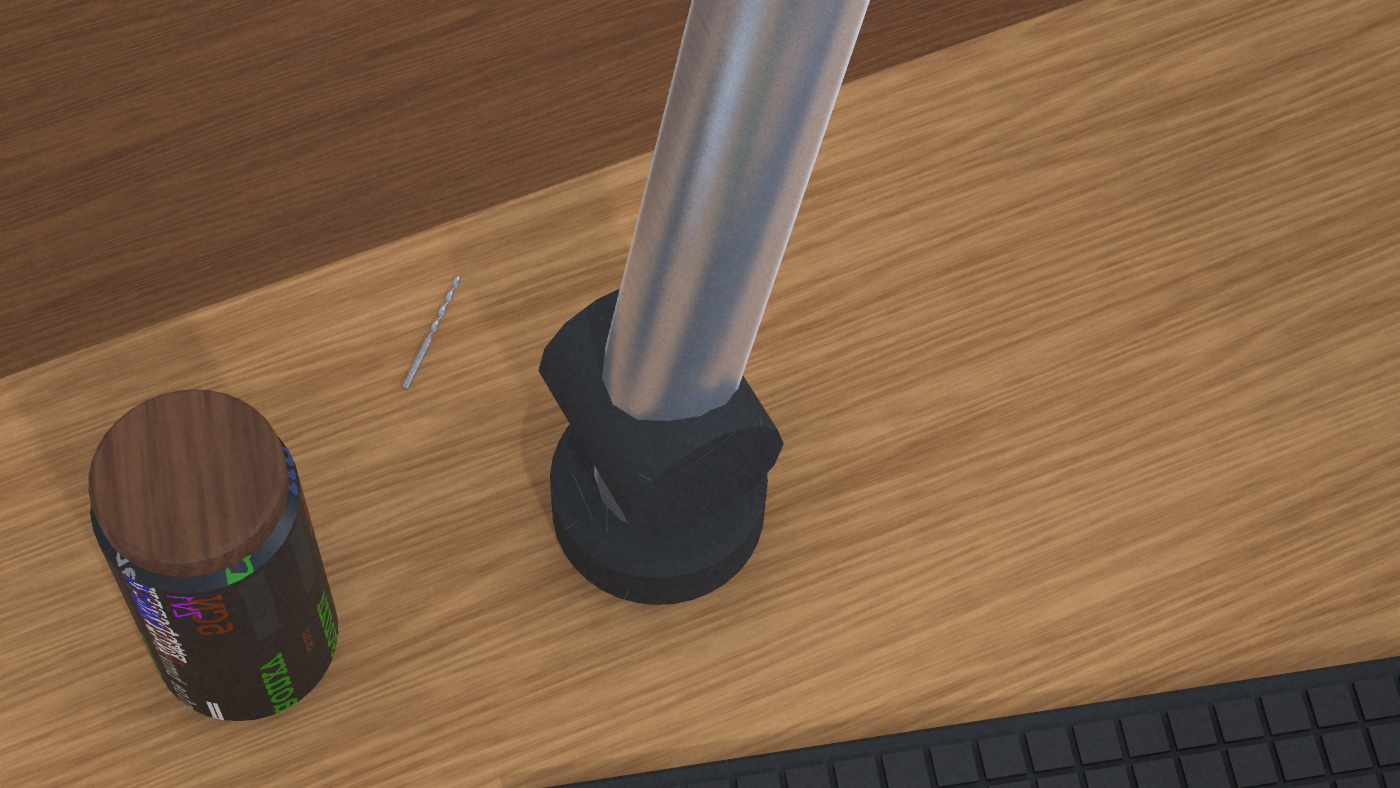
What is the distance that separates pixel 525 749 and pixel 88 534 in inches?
8.01

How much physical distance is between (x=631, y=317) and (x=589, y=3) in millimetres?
1475

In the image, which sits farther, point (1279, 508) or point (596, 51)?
point (596, 51)

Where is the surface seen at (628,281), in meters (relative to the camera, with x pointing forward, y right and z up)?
(0.829, -0.025, 0.039)

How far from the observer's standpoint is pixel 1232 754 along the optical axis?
0.924 m

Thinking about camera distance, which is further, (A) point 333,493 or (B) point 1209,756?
(A) point 333,493

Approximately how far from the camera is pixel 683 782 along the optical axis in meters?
0.916

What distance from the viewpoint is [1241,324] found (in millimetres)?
1036

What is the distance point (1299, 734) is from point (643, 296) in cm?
32.3

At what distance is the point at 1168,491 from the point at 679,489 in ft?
0.761

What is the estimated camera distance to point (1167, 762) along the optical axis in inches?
36.27

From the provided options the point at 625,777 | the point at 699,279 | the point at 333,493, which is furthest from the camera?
the point at 333,493

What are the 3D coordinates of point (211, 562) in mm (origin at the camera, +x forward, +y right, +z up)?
(813, -167, -57)

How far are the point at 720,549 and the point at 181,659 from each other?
0.695 feet

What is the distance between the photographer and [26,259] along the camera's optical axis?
6.946 ft

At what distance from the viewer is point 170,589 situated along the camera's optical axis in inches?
32.43

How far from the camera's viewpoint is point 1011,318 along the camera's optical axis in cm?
103.5

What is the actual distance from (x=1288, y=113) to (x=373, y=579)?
0.467m

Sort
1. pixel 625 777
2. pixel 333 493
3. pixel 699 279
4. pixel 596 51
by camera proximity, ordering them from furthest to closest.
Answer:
pixel 596 51, pixel 333 493, pixel 625 777, pixel 699 279

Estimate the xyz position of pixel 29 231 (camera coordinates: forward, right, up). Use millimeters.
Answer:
(2131, -599, 145)

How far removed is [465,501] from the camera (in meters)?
0.987

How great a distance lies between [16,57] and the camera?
7.290 ft

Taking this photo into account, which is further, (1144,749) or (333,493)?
(333,493)
